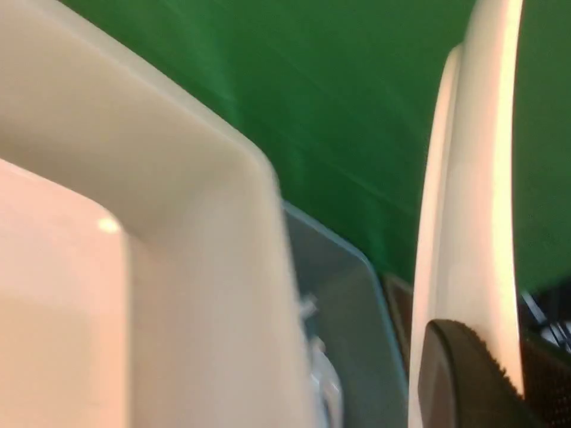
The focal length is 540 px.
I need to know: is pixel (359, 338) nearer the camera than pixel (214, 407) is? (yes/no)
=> No.
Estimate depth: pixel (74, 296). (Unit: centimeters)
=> 39.2cm.
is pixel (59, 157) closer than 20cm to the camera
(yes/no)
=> No.
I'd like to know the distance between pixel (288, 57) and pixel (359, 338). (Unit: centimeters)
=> About 36.8cm, straight-line.
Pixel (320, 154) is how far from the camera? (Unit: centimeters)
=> The camera is 51.9cm from pixel (320, 154).
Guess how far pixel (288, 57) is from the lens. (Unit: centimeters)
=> It's roughly 43.0cm from the lens.
